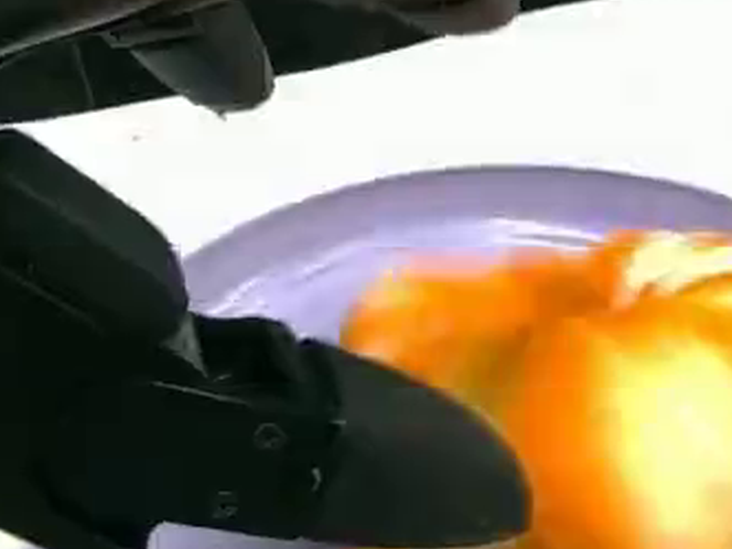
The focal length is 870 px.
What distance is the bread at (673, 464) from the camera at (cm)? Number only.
13.8

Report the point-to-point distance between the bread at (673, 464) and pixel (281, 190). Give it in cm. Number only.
23.2

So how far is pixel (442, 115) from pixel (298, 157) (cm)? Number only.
6.8

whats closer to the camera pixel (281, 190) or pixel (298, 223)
pixel (298, 223)

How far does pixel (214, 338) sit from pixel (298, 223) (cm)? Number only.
15.2

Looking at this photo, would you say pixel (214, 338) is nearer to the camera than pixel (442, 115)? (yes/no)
Yes.

